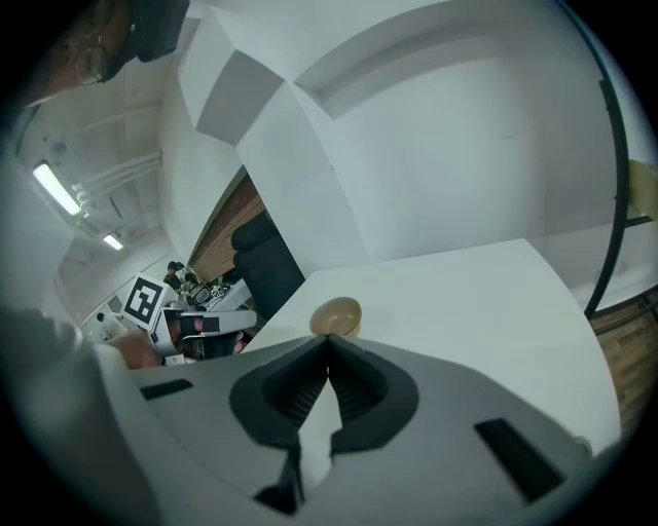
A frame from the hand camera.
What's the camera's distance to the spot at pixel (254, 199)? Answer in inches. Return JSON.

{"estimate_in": 38.0}

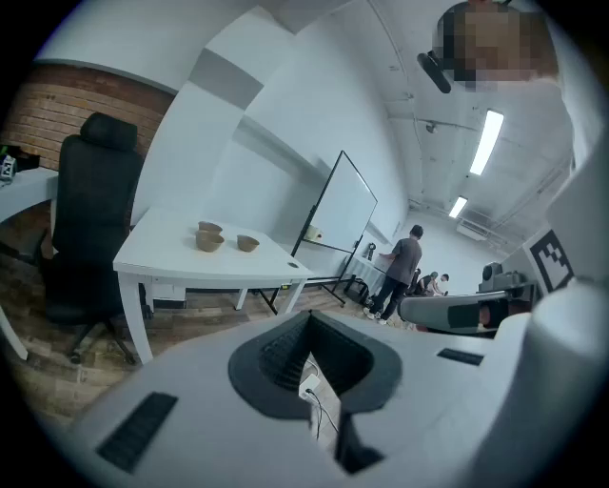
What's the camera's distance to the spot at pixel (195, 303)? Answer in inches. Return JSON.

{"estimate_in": 37.9}

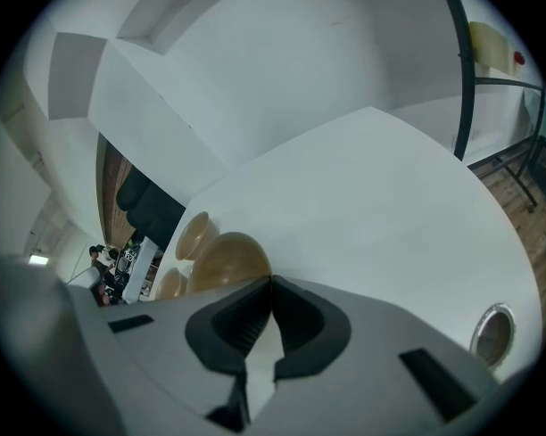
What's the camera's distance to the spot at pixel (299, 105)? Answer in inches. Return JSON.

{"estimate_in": 12.0}

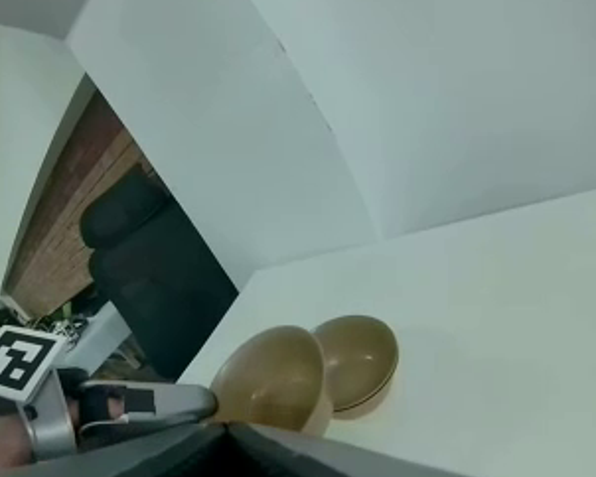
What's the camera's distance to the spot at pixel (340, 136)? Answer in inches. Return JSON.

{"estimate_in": 18.5}

